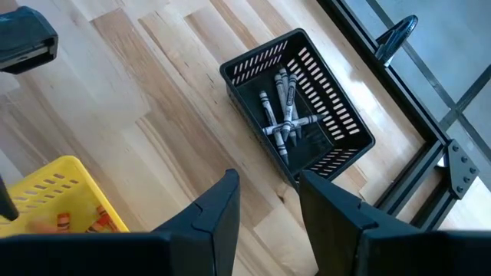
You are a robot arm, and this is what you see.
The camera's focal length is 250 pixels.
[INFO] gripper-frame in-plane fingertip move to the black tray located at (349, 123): 103 mm right and 29 mm down.
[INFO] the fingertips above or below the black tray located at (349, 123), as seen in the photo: Below.
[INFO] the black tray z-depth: 286 mm.
